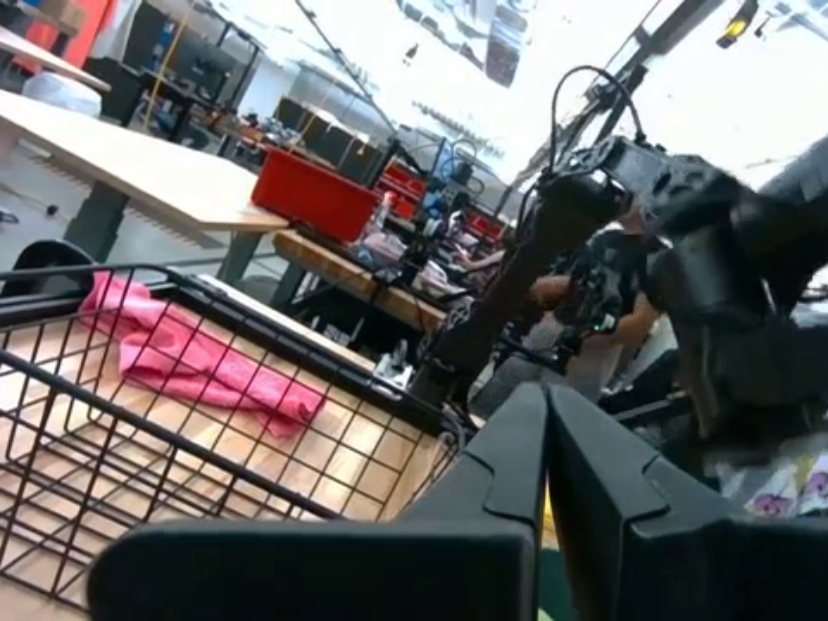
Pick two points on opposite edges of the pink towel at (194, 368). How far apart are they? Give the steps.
Actual span ≈ 24.6 cm
Edge pixels: (83, 300), (296, 432)
Apparent span = sqrt((296 - 83)^2 + (432 - 300)^2) = 251 px
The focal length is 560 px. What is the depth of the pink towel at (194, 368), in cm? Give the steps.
Depth = focal length * actual span / apparent span = 560 * 24.6 / 251 = 54.9 cm
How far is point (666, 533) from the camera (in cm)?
5.5
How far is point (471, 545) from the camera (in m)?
0.04
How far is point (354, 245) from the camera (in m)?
2.06
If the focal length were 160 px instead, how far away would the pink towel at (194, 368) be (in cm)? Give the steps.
Depth = focal length * actual span / apparent span = 160 * 24.6 / 251 = 15.7 cm
